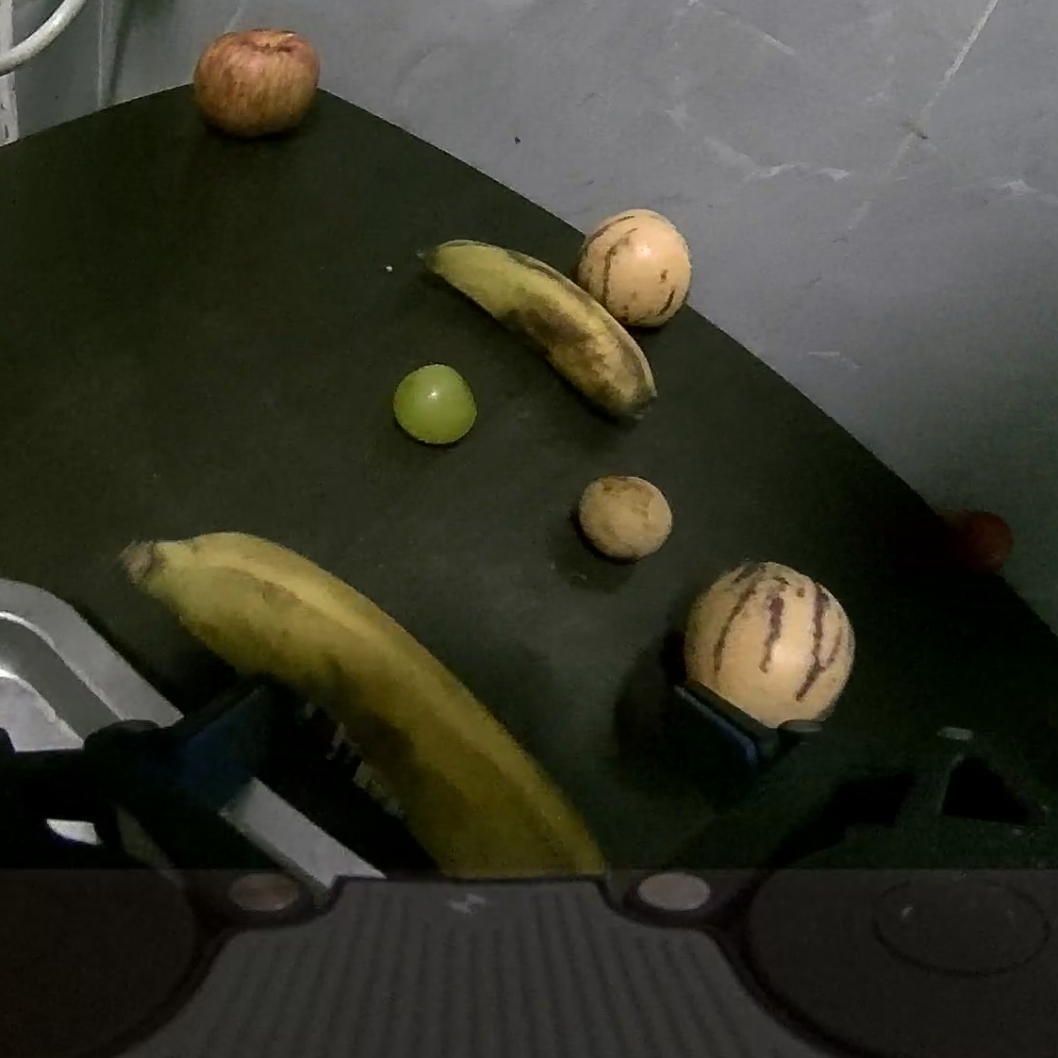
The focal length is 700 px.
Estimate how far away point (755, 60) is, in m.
0.24
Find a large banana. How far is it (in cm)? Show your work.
Location: (533, 298)
Opposite edges: (528, 339), (573, 283)
Size in the image = sqrt((573 - 528)^2 + (339 - 283)^2) = 72 px
True size: about 2.8 cm
Depth = focal length * true size / size in the image = 700 * 2.8 / 72 = 27.2 cm
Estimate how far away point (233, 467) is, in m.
0.21
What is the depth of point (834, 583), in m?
0.26
